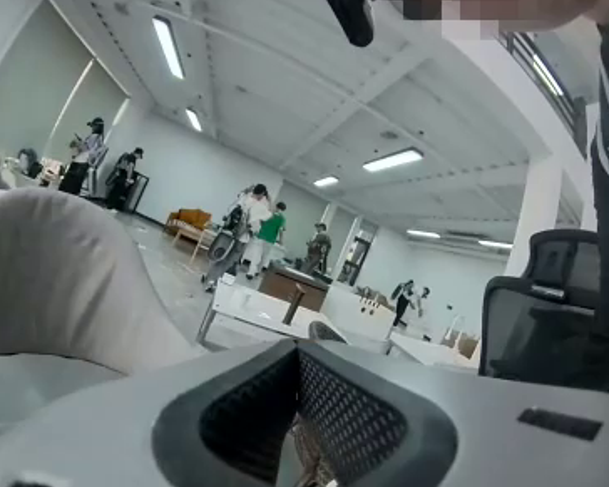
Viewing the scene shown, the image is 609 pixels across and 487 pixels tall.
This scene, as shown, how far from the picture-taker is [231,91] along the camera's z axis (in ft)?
11.533

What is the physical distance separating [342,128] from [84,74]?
4455mm

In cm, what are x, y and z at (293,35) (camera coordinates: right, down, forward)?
(-8.6, -199.4, 196.5)

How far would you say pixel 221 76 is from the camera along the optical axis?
3.156m

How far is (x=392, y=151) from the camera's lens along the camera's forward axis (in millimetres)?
3576

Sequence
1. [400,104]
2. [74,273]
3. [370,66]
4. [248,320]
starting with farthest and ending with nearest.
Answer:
[400,104]
[370,66]
[248,320]
[74,273]

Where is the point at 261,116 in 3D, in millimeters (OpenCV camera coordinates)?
(-749, -2255, 4088)

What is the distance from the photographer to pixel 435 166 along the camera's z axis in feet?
11.073

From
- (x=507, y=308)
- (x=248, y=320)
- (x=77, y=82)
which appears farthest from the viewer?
(x=77, y=82)

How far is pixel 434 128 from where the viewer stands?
2.537 meters

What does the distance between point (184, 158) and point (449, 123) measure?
4.792 metres

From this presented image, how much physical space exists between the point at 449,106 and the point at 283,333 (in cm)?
249.8

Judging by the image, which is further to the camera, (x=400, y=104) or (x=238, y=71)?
(x=238, y=71)

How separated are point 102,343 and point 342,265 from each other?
4.874 metres

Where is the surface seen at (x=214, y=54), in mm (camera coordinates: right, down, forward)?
(-1155, -2450, 2634)

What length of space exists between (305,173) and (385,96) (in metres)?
2.618

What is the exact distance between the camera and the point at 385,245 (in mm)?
5008

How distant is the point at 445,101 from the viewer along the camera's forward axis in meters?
2.026

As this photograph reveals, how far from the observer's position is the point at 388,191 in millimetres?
4663

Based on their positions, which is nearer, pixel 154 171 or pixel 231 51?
pixel 231 51

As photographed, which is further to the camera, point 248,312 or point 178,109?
point 178,109

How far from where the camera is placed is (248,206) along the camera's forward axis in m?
3.449

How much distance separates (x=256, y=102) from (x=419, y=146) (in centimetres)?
256.7
